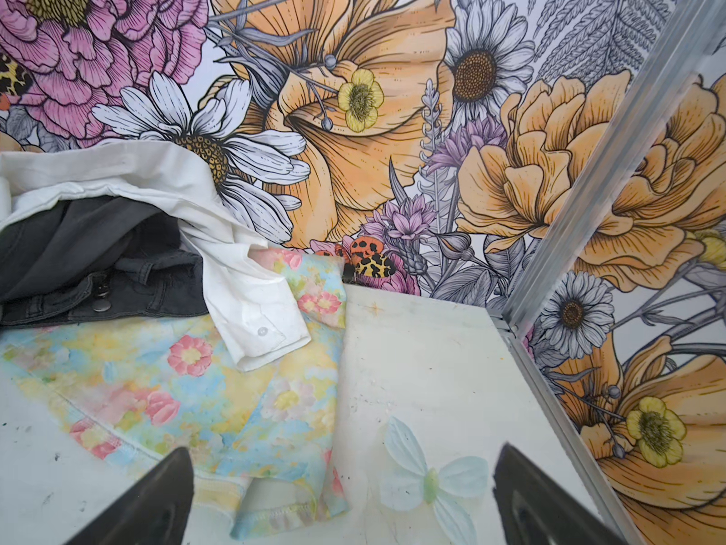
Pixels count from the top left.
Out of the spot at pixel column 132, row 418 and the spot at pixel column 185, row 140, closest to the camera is the spot at pixel column 132, row 418.
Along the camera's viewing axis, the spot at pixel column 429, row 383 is 37.5 cm out.
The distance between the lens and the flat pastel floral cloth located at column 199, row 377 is 30.1 cm.
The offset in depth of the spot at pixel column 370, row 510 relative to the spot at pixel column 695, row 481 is -5.7 cm.
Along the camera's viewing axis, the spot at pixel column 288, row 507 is 22.9 cm out.
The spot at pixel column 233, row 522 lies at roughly 19.6 cm from the camera.
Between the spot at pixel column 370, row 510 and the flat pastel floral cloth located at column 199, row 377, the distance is 20.3 cm.
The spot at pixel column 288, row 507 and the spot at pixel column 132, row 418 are 15.8 cm apart.
